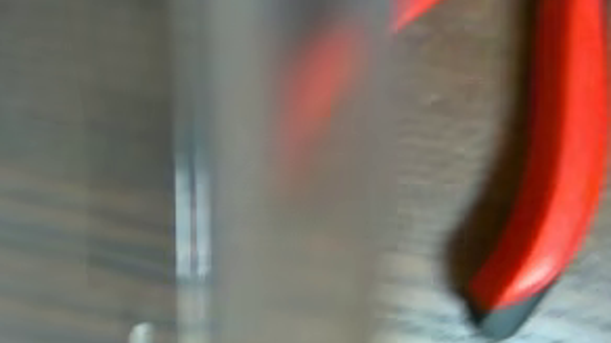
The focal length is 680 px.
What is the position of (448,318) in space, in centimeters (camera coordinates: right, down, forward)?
(3.0, 3.2, 15.0)

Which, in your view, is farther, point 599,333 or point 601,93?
point 599,333

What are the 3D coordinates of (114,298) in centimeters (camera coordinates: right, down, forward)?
(-4.1, 2.7, 14.1)

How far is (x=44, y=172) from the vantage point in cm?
13.2

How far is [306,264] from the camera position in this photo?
14.3 centimetres

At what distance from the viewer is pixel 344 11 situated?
130mm

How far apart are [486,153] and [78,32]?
0.083 m

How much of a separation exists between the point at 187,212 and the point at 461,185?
0.182 ft

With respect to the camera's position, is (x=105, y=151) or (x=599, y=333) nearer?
(x=105, y=151)

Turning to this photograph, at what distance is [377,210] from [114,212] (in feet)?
0.177

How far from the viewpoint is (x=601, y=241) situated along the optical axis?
0.150 metres

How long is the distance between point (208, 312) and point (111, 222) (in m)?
0.029

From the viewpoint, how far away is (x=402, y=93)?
5.40 inches

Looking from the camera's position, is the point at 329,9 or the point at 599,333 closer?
the point at 329,9

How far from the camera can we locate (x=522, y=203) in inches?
5.43

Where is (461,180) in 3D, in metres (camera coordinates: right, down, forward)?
(0.030, 0.002, 0.143)

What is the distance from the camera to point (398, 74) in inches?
5.35

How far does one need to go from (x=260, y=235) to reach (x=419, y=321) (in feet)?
0.130

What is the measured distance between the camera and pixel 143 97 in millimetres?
131

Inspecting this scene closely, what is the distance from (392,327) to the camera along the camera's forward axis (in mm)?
149
